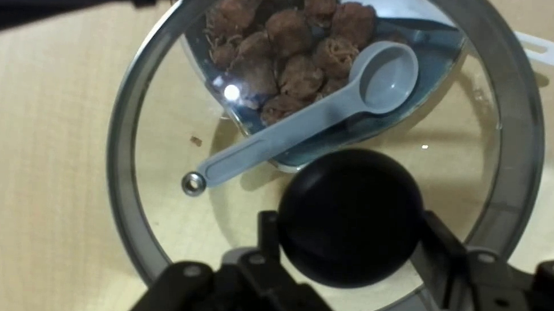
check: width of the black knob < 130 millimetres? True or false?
true
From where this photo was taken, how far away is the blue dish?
approximately 279 millimetres
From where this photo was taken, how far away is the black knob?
approximately 148 millimetres
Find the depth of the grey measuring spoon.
approximately 262 millimetres
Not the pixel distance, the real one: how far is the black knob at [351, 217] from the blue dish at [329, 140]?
approximately 139 millimetres
